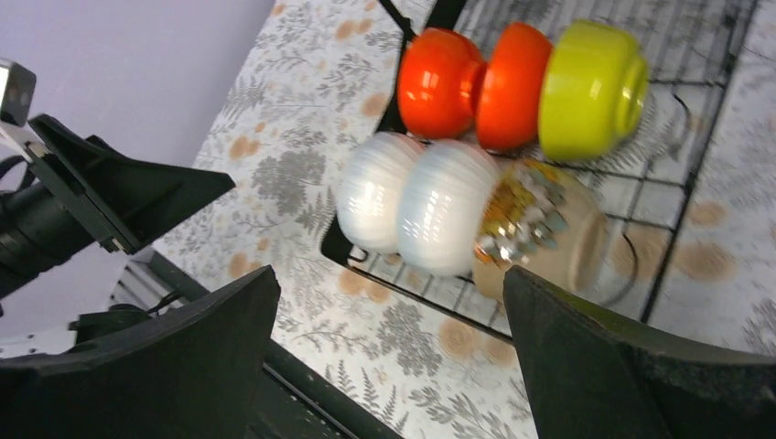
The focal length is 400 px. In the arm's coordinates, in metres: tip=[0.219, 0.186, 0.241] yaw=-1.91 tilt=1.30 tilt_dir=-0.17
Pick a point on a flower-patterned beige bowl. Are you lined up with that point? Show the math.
Flower-patterned beige bowl: at (543, 229)
Going straight down, the gripper lands at: (539, 333)
Gap right in the image ≈ 0.036 m
Gap up in the image ≈ 0.052 m
Image right, in the arm's axes = (cos(yaw), sin(yaw)) = (cos(-1.91), sin(-1.91)) = (-0.333, -0.943)
Image up, in the arm's axes = (-sin(yaw), cos(yaw)) = (0.943, -0.333)
Move = gap right · image right + gap up · image up = 0.036 · (-0.333, -0.943) + 0.052 · (0.943, -0.333) = (0.037, -0.051) m
New position = tip + move = (0.219, 0.186) + (0.037, -0.051) = (0.256, 0.135) m
Length of the move = √(0.037² + (-0.051)²) = 0.063 m
Lined up (within 0.02 m)? 0.063 ≥ 0.02, so no
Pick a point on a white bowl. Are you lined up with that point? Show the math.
White bowl: at (454, 176)
Going straight down, the gripper lands at: (539, 333)
Gap right in the image ≈ -0.020 m
Gap up in the image ≈ 0.105 m
Image right, in the arm's axes = (cos(yaw), sin(yaw)) = (cos(-1.91), sin(-1.91)) = (-0.333, -0.943)
Image up, in the arm's axes = (-sin(yaw), cos(yaw)) = (0.943, -0.333)
Move = gap right · image right + gap up · image up = -0.020 · (-0.333, -0.943) + 0.105 · (0.943, -0.333) = (0.106, -0.016) m
New position = tip + move = (0.219, 0.186) + (0.106, -0.016) = (0.325, 0.170) m
Length of the move = √(0.106² + (-0.016)²) = 0.107 m
Lined up (within 0.02 m)? 0.107 ≥ 0.02, so no
